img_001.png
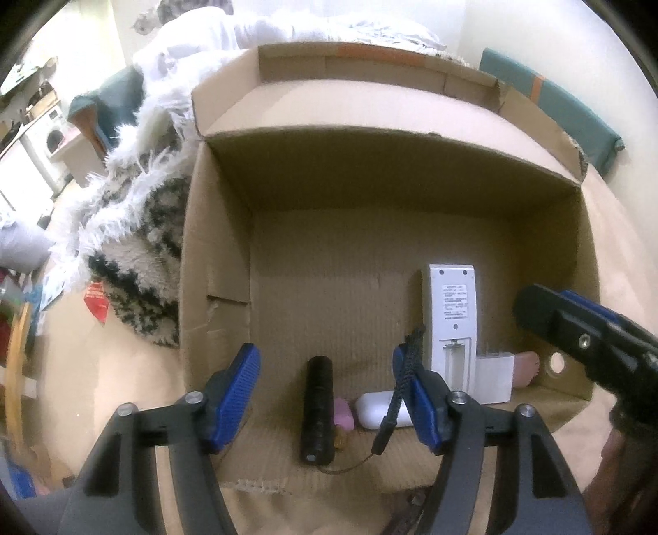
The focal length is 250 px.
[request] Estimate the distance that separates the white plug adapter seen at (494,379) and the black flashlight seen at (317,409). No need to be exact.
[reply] 6in
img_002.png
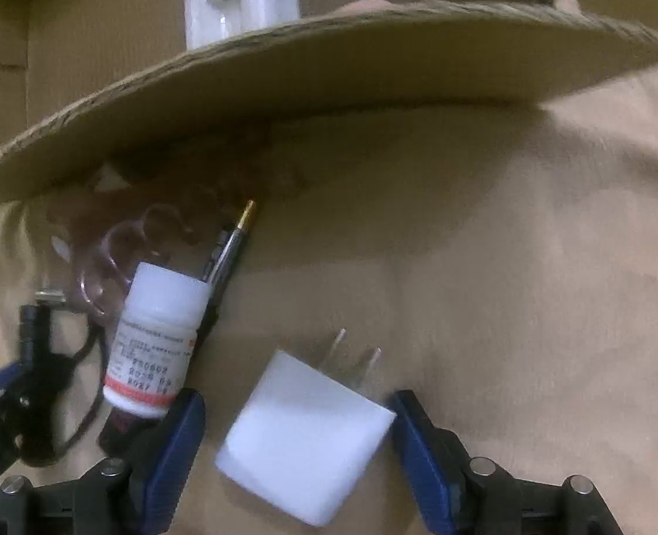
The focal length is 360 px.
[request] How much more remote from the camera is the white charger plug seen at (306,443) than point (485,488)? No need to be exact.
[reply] 1in
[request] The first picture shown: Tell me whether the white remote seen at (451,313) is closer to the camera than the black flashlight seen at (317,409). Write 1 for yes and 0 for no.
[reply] 0
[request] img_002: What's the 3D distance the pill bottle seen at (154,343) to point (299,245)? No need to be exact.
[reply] 2in
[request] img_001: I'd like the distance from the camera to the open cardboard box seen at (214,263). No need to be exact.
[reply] 5in
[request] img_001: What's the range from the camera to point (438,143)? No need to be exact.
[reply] 5in
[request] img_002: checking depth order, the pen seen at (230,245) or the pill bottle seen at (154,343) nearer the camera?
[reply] the pill bottle
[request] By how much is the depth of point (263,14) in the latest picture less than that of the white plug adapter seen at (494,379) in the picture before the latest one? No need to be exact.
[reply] 2in
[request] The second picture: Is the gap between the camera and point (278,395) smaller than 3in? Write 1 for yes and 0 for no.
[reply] 0
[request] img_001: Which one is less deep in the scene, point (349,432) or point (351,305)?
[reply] point (349,432)
